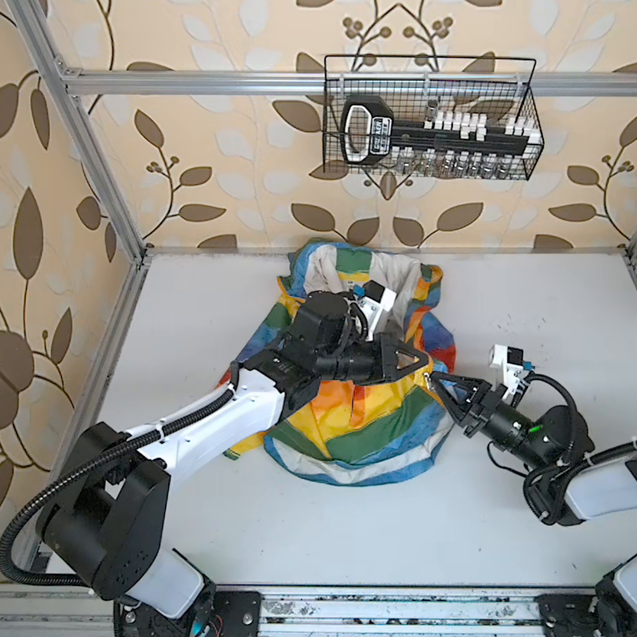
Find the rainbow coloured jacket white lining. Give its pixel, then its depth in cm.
(394, 430), 92.4 cm
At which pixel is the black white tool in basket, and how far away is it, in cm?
(369, 130), 84.4 cm
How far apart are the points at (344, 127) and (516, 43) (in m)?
0.337
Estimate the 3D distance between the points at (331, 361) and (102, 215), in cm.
72.9
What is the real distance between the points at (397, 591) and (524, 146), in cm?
71.9
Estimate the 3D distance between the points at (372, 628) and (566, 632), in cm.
27.3
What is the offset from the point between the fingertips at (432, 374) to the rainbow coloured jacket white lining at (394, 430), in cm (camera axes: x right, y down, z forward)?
-4.7, 11.8, 13.2
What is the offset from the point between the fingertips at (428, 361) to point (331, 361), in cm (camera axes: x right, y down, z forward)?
-14.0, -0.9, -9.0
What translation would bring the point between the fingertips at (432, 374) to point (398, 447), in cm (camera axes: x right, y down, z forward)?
-4.1, 14.1, 11.2
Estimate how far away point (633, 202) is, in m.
1.156
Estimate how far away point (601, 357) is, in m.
1.040
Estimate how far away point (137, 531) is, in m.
0.437
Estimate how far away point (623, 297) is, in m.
1.154
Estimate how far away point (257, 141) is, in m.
1.036
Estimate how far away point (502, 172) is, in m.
0.900
